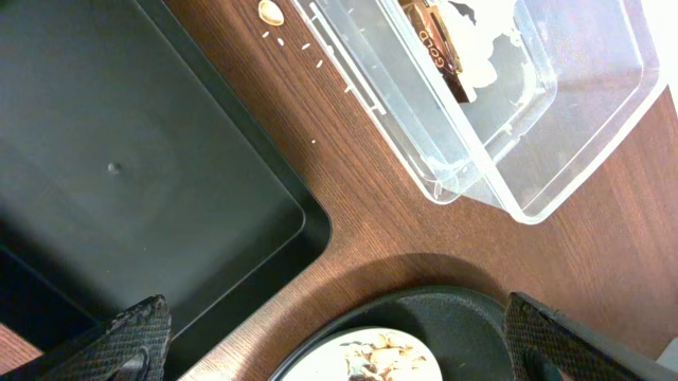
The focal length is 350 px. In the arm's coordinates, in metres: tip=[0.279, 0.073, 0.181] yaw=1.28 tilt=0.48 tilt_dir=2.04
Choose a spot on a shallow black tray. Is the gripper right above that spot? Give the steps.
Shallow black tray: at (159, 204)
Going straight down, the gripper lands at: (253, 203)
Error right in the image: about -0.067 m
Error up in the image: about 0.003 m
Image right, in the arm's axes = (cos(yaw), sin(yaw)) = (cos(1.28), sin(1.28)) = (0.287, 0.958)
Image up, in the arm's axes = (-sin(yaw), cos(yaw)) = (-0.958, 0.287)
Move = error right * image right + error up * image up = -0.067 * (0.287, 0.958) + 0.003 * (-0.958, 0.287) = (-0.022, -0.063) m
Goal = tip + move = (0.279, 0.073) + (-0.022, -0.063) = (0.257, 0.010) m
Length of the move = sqrt((-0.022)^2 + (-0.063)^2) = 0.067 m
Lined up (within 0.02 m)? 0.067 >= 0.02, so no
